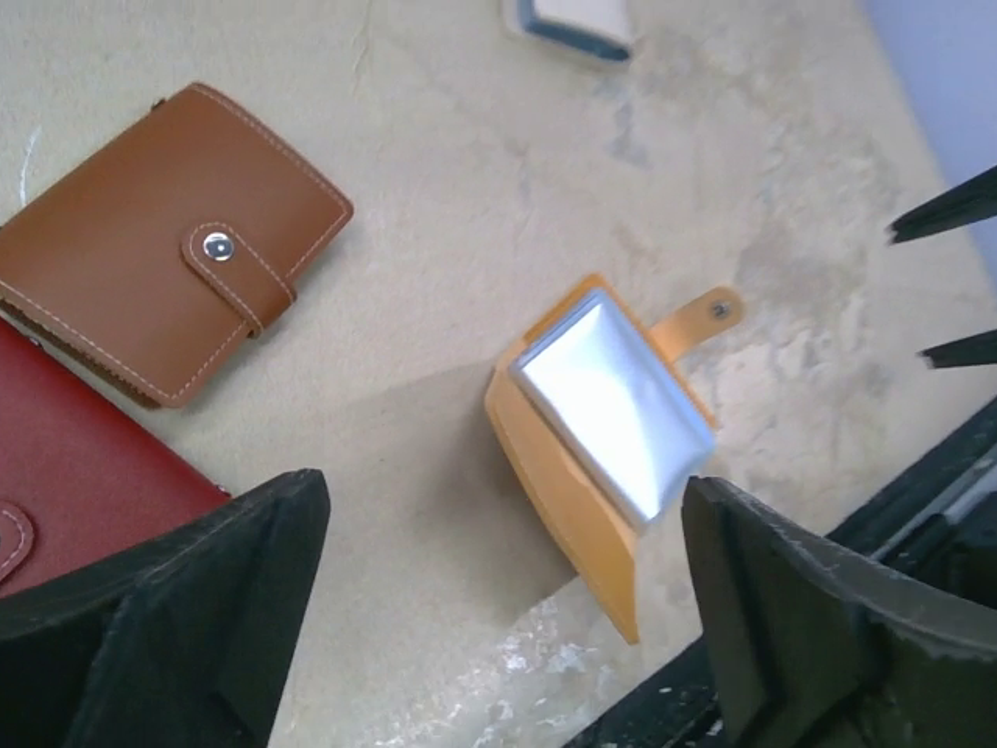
> For the dark red wallet at (21, 479), what's the left/right correction for the gripper, in centimetres?
left by 13.9 cm
> For the brown wallet at (145, 264), what's the left/right correction for the gripper, in centimetres?
left by 12.2 cm
> How far must I push the gripper forward so the fingertips line up with the brown wallet at (145, 264), in centimetres?
about 9.4 cm
> What is the projected distance from the fingertips to the dark red wallet at (21, 479) along the approach direction, in centimetres?
about 2.3 cm
